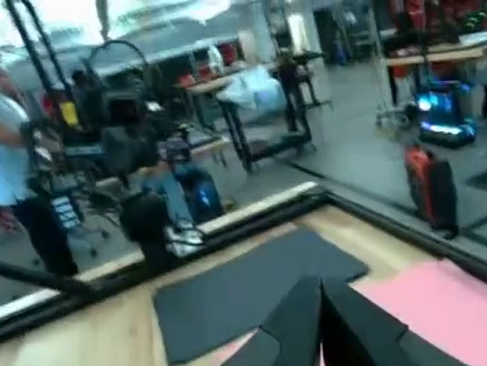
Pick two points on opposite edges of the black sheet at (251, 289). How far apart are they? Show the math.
True size: about 30.8 cm
Opposite edges: (161, 331), (339, 250)
Size in the image = sqrt((339 - 161)^2 + (331 - 250)^2) = 196 px
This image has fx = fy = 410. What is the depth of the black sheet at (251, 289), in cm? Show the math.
Distance = focal length * true size / size in the image = 410 * 30.8 / 196 = 64.4 cm
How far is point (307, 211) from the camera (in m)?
0.88
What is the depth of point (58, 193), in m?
2.28
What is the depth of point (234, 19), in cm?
448.9
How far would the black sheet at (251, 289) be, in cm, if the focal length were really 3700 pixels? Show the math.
Distance = focal length * true size / size in the image = 3700 * 30.8 / 196 = 581.4 cm
